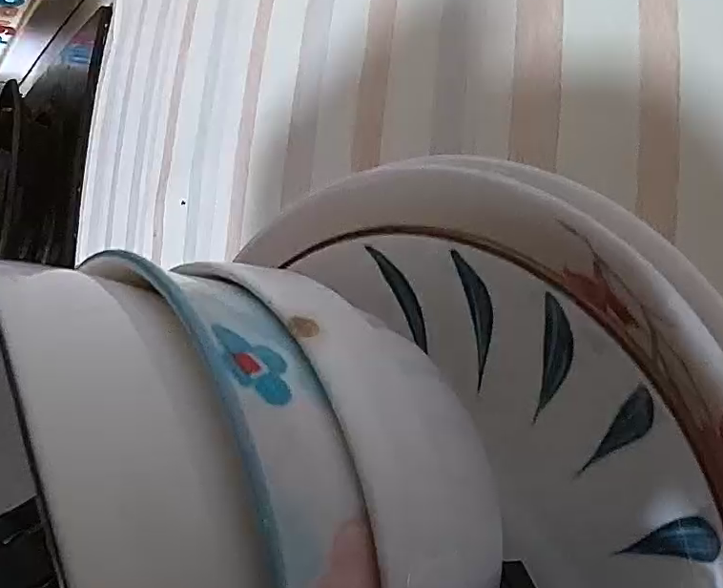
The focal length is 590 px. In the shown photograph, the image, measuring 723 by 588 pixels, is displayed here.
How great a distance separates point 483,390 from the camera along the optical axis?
12.2 centimetres

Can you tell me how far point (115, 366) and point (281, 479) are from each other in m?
0.027

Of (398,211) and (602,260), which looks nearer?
(602,260)

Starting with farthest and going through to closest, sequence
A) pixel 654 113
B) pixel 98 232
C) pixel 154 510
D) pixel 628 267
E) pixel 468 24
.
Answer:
pixel 98 232 → pixel 468 24 → pixel 654 113 → pixel 628 267 → pixel 154 510

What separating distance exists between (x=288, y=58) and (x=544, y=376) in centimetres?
17.3

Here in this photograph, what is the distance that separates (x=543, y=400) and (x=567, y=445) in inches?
0.40

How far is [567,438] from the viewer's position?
0.109m

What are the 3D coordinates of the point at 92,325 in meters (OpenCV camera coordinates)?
(-0.038, 0.003, 0.078)

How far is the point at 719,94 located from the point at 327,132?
13.2cm

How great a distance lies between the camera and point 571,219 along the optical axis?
0.100 m

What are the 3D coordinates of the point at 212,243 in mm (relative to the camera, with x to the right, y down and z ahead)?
(-67, -24, 262)

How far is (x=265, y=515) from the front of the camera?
2.86 inches

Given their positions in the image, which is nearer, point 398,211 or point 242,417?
point 242,417

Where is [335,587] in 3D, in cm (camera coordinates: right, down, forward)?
(-0.4, 4.1, 7.5)

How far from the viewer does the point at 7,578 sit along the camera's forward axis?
0.241ft

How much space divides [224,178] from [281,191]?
47 millimetres

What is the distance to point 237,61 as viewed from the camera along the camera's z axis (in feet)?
0.837

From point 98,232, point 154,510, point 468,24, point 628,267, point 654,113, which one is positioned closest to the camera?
point 154,510

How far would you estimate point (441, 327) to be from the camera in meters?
0.127

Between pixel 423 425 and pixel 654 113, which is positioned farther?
pixel 654 113

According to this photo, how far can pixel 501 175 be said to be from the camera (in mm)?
112

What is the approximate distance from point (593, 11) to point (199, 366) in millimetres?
129

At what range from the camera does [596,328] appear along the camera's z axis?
0.334 feet
